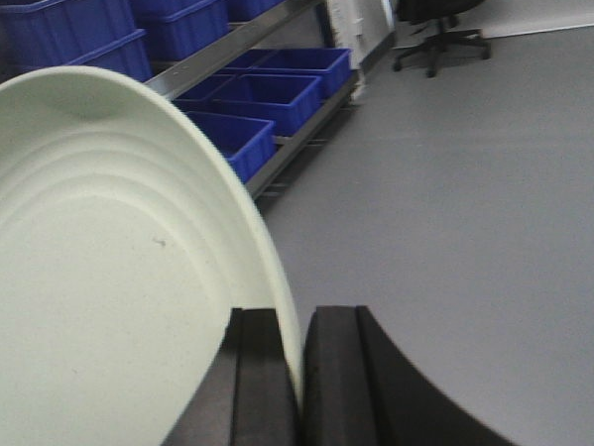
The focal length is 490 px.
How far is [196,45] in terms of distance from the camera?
1.51m

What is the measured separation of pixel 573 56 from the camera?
278.8 centimetres

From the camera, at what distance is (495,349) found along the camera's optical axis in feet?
4.26

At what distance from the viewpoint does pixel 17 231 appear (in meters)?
0.20

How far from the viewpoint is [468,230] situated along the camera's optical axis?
5.683ft

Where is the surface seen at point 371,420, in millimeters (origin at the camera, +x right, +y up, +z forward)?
(13, -34, 86)

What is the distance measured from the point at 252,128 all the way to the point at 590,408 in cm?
162.6

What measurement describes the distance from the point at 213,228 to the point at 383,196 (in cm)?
196.4

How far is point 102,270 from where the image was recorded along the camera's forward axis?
181 millimetres

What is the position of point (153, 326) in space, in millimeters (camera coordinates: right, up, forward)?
(-49, -36, 172)

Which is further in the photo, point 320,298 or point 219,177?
point 320,298

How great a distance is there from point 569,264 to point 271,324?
62.32 inches

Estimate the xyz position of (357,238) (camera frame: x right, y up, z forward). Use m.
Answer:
(0.229, -0.059, 1.876)

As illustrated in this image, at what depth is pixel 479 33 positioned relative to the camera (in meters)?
3.38

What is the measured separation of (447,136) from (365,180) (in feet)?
1.64

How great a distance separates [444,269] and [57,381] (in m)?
1.53

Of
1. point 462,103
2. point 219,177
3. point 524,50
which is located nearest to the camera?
point 219,177

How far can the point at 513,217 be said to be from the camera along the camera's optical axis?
5.662 ft

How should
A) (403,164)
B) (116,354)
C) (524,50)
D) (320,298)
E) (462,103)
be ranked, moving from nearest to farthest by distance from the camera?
(116,354), (320,298), (403,164), (462,103), (524,50)

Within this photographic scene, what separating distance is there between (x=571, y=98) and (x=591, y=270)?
4.171ft

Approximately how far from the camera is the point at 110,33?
124.2 centimetres

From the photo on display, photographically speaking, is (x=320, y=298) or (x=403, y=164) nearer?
(x=320, y=298)

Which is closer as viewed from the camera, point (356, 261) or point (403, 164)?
point (356, 261)
